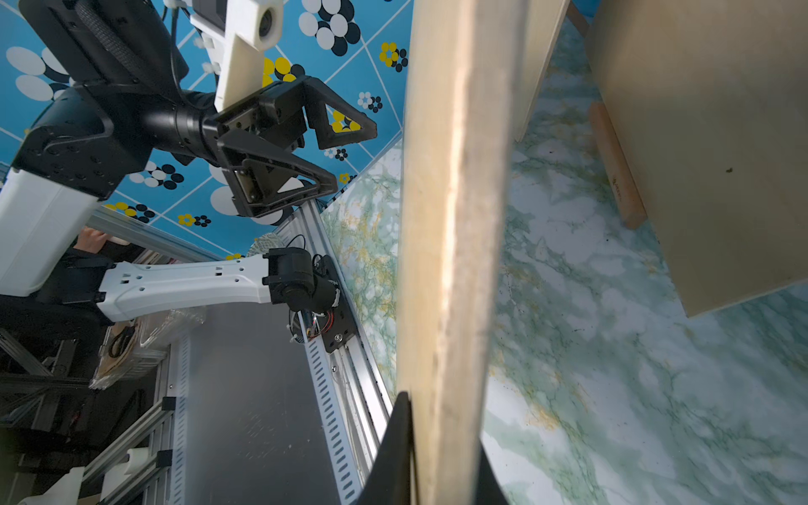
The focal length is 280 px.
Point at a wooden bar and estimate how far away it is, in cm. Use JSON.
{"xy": [616, 166], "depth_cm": 38.6}
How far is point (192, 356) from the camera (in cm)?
68.4
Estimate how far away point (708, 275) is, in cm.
26.7
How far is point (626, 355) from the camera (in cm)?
33.1
